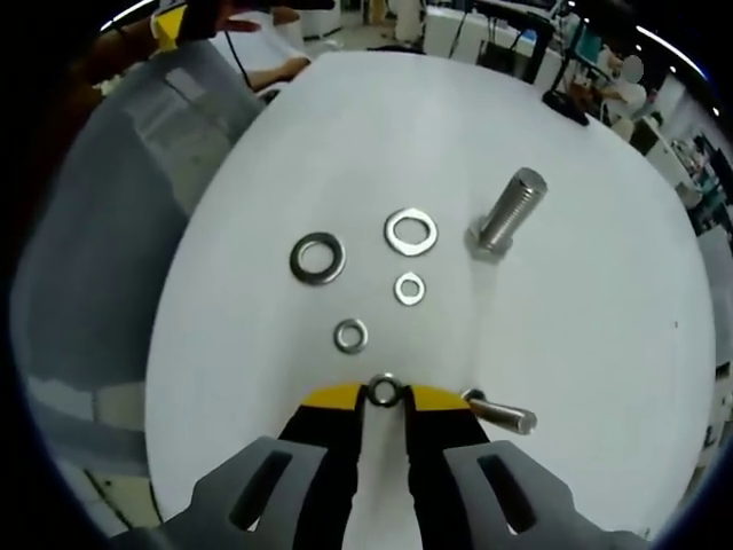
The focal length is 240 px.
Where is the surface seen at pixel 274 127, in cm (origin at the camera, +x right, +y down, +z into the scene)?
(-10.8, -16.2, 20.7)

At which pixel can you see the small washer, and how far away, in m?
[377, 393], 0.120 m

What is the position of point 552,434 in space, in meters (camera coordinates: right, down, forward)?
(0.118, 0.103, 0.103)

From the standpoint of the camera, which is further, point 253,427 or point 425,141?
point 425,141

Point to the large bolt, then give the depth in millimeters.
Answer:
[504, 215], 114 millimeters

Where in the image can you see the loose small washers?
(351, 335)

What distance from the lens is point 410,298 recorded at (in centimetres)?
13.9

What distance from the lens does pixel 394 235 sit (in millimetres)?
153

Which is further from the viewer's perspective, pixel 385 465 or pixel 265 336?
pixel 265 336

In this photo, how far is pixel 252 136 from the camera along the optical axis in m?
0.203

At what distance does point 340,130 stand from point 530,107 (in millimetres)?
300

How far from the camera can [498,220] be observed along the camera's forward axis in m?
0.120

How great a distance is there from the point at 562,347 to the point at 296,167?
24.6 cm

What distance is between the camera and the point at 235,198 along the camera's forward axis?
171 millimetres

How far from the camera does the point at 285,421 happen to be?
0.113 meters

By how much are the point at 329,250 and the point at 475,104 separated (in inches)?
10.32

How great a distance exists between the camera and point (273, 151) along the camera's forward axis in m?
0.190

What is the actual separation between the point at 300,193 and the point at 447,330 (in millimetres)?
140

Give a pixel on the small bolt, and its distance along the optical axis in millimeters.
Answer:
(501,413), 73 millimeters

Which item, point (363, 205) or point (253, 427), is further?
point (363, 205)

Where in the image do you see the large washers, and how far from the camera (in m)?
(316, 257), 0.149 m

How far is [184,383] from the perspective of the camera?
11.8cm
